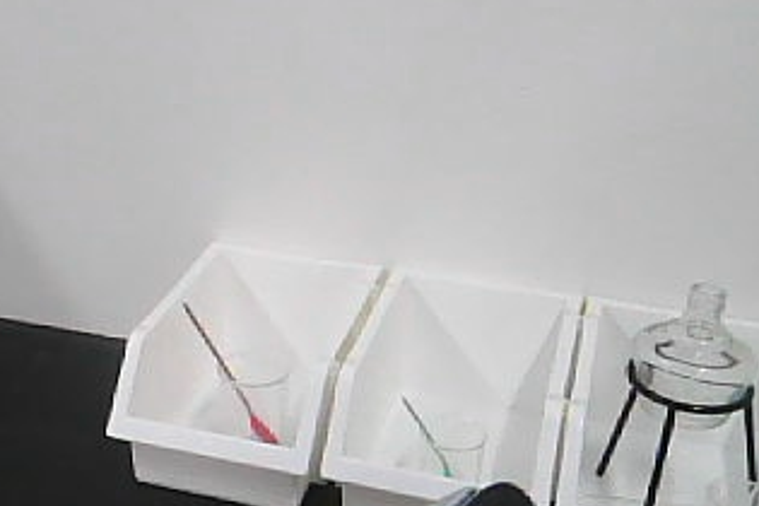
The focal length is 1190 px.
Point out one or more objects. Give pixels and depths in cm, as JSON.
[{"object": "clear round-bottom glass flask", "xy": [695, 352], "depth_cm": 81.9}]
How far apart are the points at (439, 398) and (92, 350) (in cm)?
32.2
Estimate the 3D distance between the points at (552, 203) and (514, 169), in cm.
4.0
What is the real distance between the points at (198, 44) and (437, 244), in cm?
25.7
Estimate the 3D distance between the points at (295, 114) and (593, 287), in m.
0.278
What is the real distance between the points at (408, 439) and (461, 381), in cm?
7.9
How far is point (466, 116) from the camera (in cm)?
92.7
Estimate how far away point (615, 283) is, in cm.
94.4
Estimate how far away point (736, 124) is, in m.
0.872
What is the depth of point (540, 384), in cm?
97.4
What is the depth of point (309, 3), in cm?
93.7
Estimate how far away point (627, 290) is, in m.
0.941
